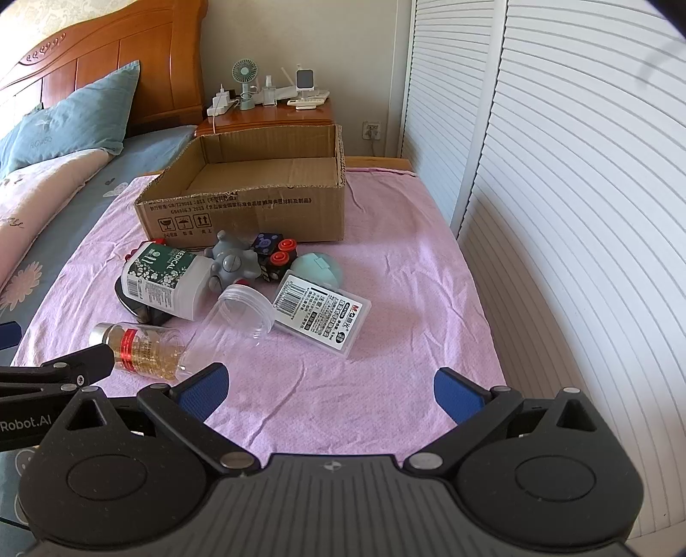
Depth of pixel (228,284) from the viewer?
About 28.9 cm.

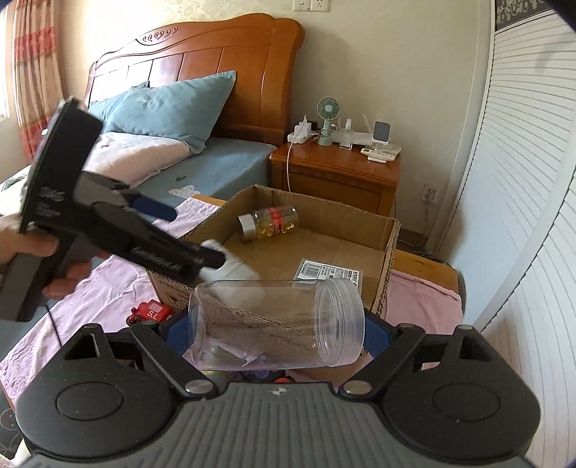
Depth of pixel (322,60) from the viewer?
About 97.8 cm.

